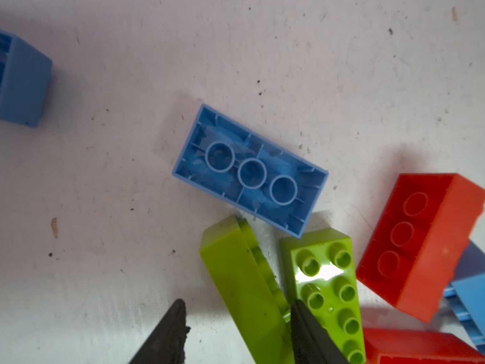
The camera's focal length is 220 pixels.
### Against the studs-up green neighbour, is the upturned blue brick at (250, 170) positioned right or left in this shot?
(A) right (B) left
B

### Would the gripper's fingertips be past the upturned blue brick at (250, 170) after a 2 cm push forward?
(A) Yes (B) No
B

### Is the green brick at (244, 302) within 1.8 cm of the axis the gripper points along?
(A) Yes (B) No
A

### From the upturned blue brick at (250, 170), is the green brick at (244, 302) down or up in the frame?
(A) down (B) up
A

